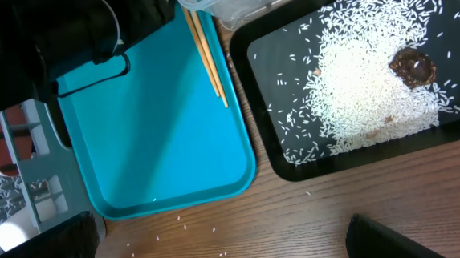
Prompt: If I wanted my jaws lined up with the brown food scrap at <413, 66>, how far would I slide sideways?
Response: right: 18.9 centimeters

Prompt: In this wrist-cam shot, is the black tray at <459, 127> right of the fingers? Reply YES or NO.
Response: YES

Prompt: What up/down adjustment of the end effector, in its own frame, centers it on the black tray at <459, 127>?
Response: down: 3.2 centimeters

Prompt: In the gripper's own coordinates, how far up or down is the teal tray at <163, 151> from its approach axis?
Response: down: 12.0 centimeters

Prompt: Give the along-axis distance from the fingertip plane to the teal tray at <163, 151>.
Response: 27.5 centimeters

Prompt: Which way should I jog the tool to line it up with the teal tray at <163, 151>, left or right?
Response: left

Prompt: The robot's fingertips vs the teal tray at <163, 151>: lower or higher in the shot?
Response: lower

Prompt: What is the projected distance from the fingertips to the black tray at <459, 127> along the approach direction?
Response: 16.4 centimeters

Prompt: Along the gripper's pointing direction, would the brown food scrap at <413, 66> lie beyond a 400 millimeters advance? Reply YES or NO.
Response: NO

